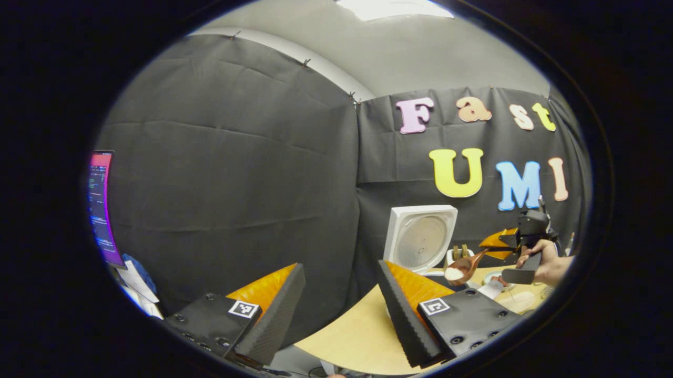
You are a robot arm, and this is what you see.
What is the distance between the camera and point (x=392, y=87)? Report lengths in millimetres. 2484 millimetres
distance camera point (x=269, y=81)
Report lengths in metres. 0.647 metres
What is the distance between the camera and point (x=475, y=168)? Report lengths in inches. 28.6 inches
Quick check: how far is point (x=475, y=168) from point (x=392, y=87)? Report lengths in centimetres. 272.2 centimetres
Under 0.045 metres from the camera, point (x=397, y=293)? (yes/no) No
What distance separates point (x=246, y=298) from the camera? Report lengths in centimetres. 7.2 centimetres
